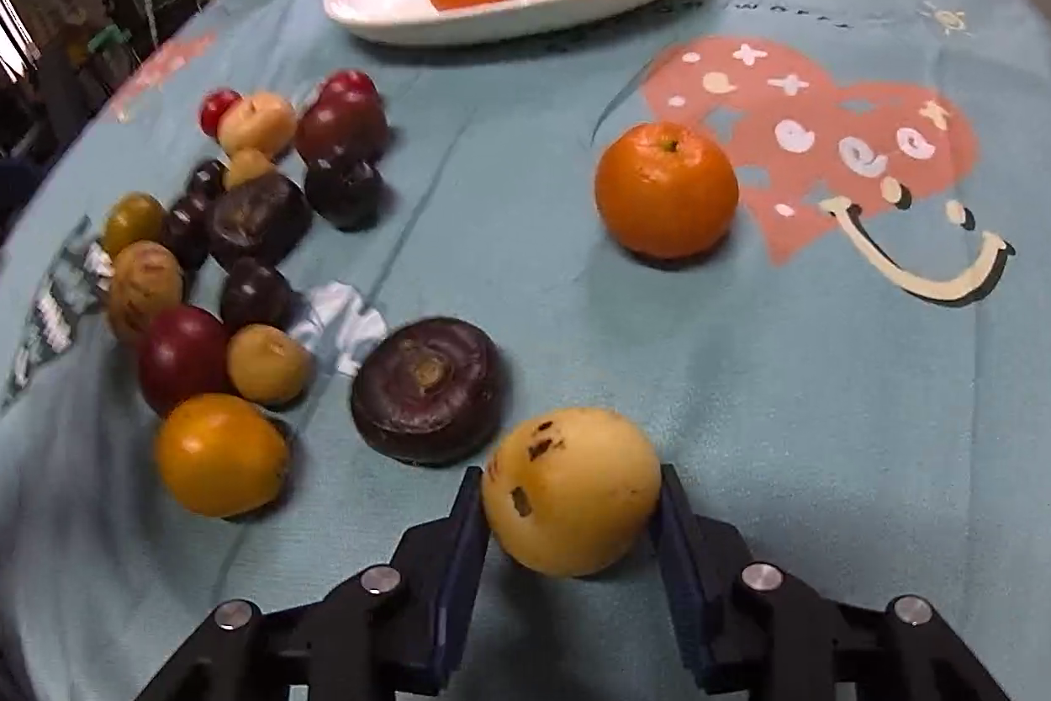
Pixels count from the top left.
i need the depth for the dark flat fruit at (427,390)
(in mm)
about 128 mm
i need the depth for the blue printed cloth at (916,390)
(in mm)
about 129 mm
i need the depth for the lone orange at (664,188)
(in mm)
about 138 mm
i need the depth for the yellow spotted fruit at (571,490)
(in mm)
about 94 mm
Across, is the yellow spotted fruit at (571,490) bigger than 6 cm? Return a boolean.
false
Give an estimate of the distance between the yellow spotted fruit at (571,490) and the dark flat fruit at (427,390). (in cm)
about 5.3 cm
